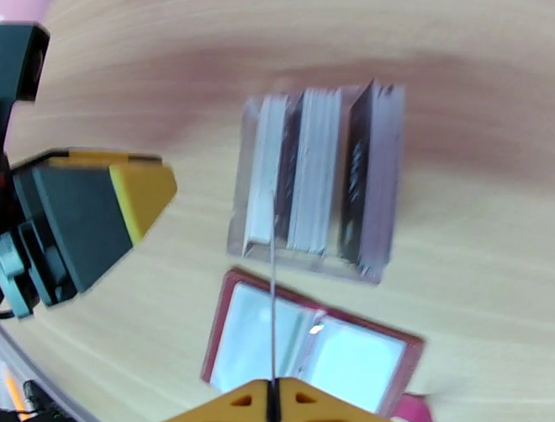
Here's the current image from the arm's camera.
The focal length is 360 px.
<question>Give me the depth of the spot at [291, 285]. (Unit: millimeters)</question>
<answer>256mm</answer>
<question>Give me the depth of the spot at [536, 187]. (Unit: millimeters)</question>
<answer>190mm</answer>
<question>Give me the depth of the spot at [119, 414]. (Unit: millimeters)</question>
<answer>325mm</answer>
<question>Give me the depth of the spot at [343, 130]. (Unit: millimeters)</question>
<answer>181mm</answer>
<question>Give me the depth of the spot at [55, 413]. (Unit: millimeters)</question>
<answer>367mm</answer>
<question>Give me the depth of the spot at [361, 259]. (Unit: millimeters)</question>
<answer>160mm</answer>
